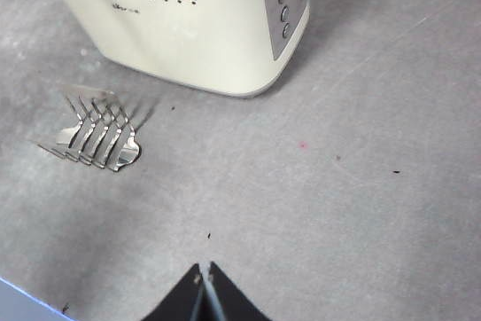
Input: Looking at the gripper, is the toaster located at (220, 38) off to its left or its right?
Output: right
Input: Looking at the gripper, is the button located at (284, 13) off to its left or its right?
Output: right
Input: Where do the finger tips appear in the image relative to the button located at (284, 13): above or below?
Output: below
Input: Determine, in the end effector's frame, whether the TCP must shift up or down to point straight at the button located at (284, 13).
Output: up
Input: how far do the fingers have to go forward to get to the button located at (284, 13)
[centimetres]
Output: roughly 30.4 centimetres
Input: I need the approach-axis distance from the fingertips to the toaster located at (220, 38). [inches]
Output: roughly 11.0 inches
